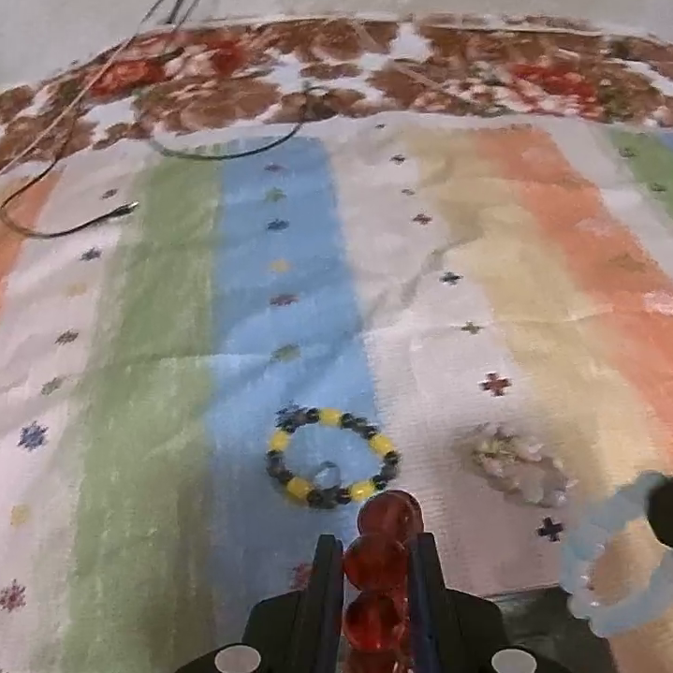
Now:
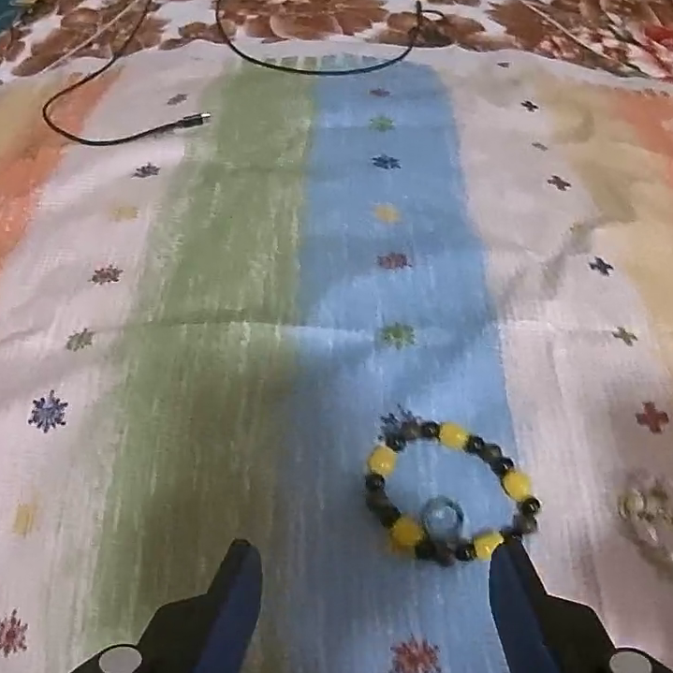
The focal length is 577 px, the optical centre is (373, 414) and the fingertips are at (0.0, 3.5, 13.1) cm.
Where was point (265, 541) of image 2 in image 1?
[197, 509]
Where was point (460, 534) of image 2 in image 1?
[339, 485]
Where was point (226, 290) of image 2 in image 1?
[158, 338]
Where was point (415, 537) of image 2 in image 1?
[305, 490]
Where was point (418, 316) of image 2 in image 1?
[303, 337]
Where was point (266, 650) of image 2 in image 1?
[200, 583]
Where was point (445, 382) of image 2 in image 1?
[324, 380]
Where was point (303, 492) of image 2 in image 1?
[222, 471]
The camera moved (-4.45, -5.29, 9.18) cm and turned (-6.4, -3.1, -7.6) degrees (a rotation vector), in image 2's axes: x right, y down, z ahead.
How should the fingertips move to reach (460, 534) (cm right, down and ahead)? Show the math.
In image 1: (339, 485)
Lens distortion: small
With the camera's turn undone = (339, 485) rotated by (6.4, 3.1, 7.6) degrees = (366, 417)
Shift in y = 417 - 534 = -117 px
Pixels from centre = 417 - 414 = 3 px
Depth = (focal length * move down - pixels from centre * move ahead) / shift = (577 * (-5.29) - 3 * 9.18) / (-117) = (-3052.33 - 27.54) / (-117) = -3079.87 / (-117) = 26.3 cm
Right of the camera ~ 4.1 cm
Down from the camera ~ 5.6 cm
From the fingertips = (right, down, depth) - fingertips = (4.1, 5.6, 26.3) - (0.0, 3.5, 13.1) = (4.1, 2.1, 13.2) cm
Would closing now pinch that exact spot? no
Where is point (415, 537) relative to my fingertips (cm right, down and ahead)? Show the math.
In image 1: (305, 490)
Lens distortion: small
With the camera's turn undone = (305, 490) rotated by (6.4, 3.1, 7.6) degrees = (332, 418)
Shift in y = 418 - 537 = -119 px
Pixels from centre = 418 - 414 = 4 px
Depth = (focal length * move down - pixels from centre * move ahead) / shift = (577 * (-5.29) - 4 * 9.18) / (-119) = (-3052.33 - 36.72) / (-119) = -3089.05 / (-119) = 26.0 cm
Right of the camera = (x - centre x) * depth / focal length = (415 - 373) * 26.0 / 577 = 1.9 cm
Down from the camera = (y - centre y) * depth / focal length = (537 - 414) * 26.0 / 577 = 5.5 cm
From the fingertips = (right, down, depth) - fingertips = (1.9, 5.5, 26.0) - (0.0, 3.5, 13.1) = (1.9, 2.0, 12.9) cm
Would closing now pinch that exact spot? no
